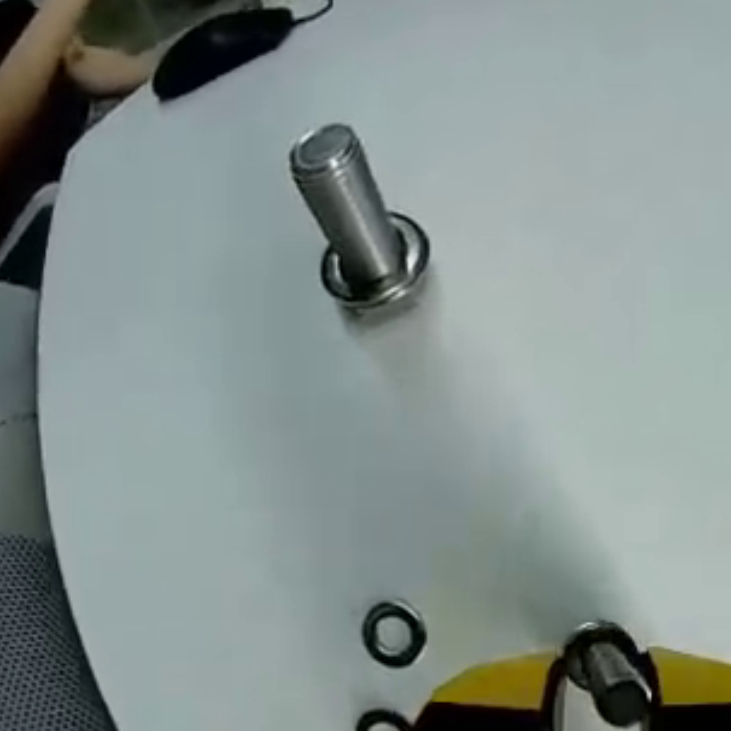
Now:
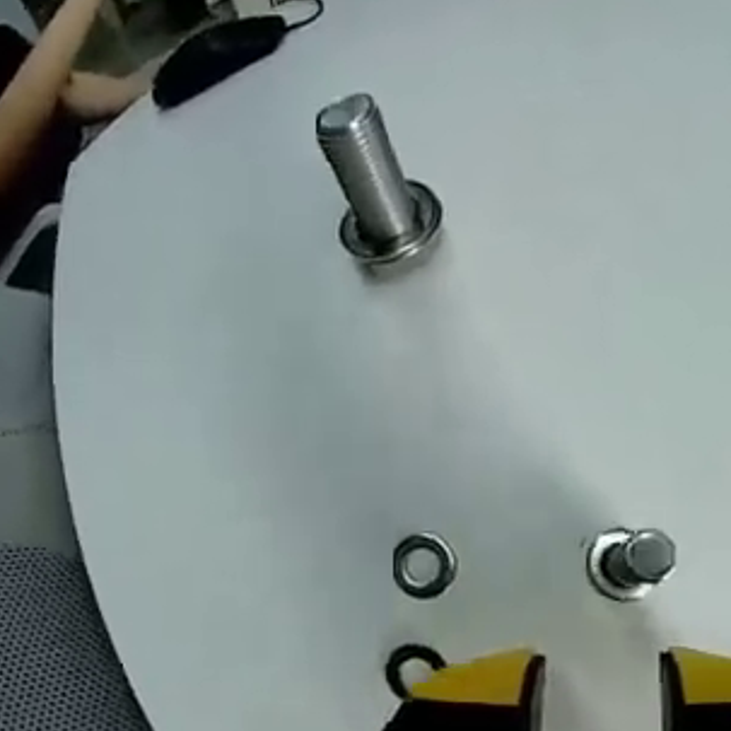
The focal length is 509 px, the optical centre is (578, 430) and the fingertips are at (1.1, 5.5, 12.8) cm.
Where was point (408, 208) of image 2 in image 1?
[393, 247]
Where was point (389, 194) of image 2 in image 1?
[372, 233]
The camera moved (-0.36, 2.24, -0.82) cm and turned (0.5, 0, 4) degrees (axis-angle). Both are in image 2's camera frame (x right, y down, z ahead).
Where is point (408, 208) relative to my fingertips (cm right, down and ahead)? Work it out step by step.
Same point in image 1: (393, 247)
Lens distortion: too large to triangulate
Depth by eye ≈ 14.8 cm
Right of the camera ≈ -5.5 cm
Down from the camera ≈ -7.3 cm
Offset = (right, down, depth) - fingertips = (-5.5, -7.3, 14.8) - (1.1, 5.5, 12.8) = (-6.6, -12.8, 2.0) cm
Between the fingers? no
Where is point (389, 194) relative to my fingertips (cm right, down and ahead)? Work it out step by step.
Same point in image 1: (372, 233)
Lens distortion: too large to triangulate
Depth by eye ≈ 13.6 cm
Right of the camera ≈ -5.8 cm
Down from the camera ≈ -7.3 cm
Offset = (right, down, depth) - fingertips = (-5.8, -7.3, 13.6) - (1.1, 5.5, 12.8) = (-6.9, -12.8, 0.8) cm
Between the fingers? no
